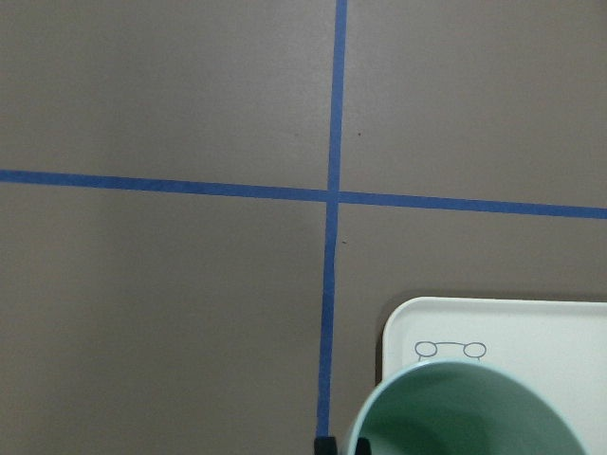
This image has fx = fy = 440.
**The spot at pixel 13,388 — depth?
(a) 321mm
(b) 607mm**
(a) 321mm

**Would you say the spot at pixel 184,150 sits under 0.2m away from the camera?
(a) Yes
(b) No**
(b) No

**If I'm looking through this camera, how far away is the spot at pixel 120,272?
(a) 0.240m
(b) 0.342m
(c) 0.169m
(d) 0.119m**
(b) 0.342m

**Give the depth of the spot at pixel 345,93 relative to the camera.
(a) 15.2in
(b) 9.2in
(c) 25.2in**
(a) 15.2in

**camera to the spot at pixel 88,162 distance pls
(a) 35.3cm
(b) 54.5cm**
(a) 35.3cm

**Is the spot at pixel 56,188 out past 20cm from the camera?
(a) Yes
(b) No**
(a) Yes

